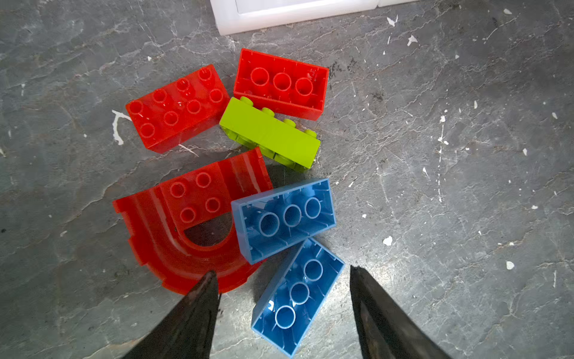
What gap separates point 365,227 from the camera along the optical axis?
16.2 centimetres

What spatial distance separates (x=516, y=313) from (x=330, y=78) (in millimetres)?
243

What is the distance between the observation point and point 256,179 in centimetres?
14.2

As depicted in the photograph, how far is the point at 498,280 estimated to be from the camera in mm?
171

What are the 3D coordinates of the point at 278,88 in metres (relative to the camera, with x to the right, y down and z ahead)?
(-0.006, -0.057, 0.149)

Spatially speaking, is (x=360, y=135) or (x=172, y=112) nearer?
(x=172, y=112)

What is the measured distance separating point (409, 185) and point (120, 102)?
0.237m

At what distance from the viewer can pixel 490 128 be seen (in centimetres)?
18.4

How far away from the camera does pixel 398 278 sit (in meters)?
0.161

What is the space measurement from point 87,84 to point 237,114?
0.402 ft

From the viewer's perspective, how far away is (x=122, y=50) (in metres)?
0.155

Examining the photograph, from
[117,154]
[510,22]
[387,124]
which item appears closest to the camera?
[117,154]

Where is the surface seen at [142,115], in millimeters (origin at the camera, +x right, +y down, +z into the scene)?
(-95, -33, 132)

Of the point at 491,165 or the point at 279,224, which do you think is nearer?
the point at 279,224

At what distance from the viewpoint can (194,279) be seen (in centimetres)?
13.6

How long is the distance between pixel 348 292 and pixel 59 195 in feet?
0.721

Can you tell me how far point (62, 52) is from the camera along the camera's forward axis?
150mm

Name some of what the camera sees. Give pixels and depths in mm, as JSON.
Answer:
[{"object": "blue lego", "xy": [298, 298], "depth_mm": 128}]
